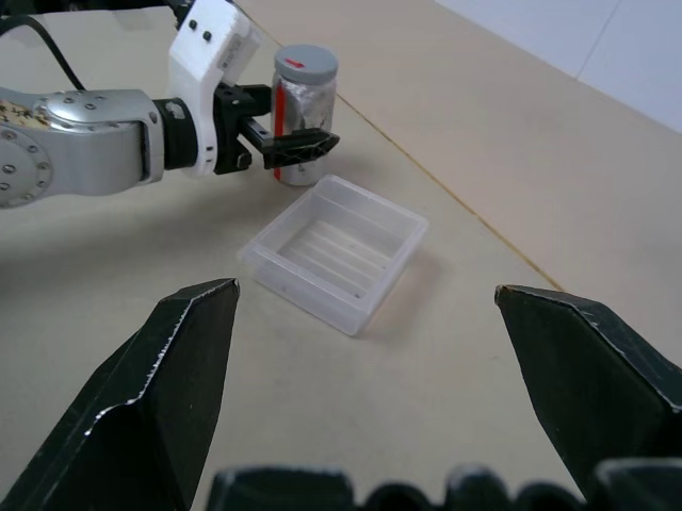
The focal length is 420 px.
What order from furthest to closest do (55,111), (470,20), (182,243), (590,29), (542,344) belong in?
1. (470,20)
2. (590,29)
3. (182,243)
4. (55,111)
5. (542,344)

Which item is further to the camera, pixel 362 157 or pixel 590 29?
pixel 590 29

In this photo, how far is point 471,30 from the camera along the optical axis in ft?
2.42

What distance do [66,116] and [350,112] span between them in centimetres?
31.2

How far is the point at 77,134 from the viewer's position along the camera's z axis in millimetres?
232

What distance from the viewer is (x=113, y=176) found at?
258 millimetres

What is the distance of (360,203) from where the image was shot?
0.35m

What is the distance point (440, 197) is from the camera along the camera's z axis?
1.300 ft

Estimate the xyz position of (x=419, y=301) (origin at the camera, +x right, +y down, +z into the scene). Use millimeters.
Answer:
(62, 35, 308)

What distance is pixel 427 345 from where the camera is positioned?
11.11 inches

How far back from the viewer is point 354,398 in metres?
0.25

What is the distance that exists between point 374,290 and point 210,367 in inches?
7.94

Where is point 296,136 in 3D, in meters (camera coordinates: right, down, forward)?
(-0.029, -0.090, 0.323)

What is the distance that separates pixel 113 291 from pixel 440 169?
0.31m

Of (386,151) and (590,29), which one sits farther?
(590,29)

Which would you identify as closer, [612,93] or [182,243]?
[182,243]

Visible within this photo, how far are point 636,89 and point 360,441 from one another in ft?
2.03

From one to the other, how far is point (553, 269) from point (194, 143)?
0.30 meters

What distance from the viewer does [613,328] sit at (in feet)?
0.23

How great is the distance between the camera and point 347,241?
1.115ft

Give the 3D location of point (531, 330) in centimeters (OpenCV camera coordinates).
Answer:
(4.1, 1.6, 8.8)

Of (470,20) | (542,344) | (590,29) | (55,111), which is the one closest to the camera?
(542,344)

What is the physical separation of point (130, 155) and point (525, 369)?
0.25 metres
